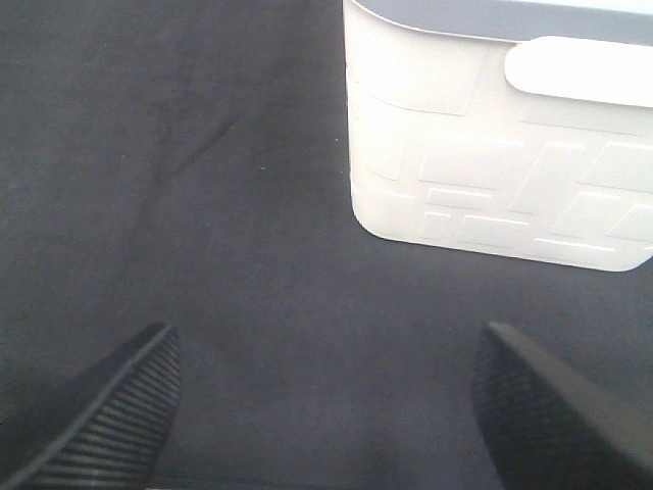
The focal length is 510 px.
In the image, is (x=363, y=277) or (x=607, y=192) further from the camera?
(x=363, y=277)

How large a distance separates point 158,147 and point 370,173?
0.198 m

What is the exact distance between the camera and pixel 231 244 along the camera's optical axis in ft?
1.206

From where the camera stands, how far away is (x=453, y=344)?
328 millimetres

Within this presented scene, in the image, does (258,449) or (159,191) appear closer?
(258,449)

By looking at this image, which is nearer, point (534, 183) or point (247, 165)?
point (534, 183)

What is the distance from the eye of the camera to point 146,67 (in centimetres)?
46.8

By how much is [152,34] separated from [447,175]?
349mm

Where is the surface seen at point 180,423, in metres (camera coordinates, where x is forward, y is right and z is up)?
(0.302, -0.086, -0.115)

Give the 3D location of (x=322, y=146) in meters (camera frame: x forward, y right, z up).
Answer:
(0.418, -0.003, 0.066)

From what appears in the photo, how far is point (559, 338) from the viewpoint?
0.331 meters

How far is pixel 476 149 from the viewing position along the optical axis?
26.5 cm

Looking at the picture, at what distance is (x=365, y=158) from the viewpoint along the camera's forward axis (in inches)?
12.00

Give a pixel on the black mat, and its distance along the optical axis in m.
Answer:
(205,204), 0.386 m

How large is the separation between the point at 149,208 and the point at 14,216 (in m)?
0.097

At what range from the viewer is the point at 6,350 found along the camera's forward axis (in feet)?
1.068

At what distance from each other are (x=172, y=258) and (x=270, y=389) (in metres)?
0.117

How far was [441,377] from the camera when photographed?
0.317m
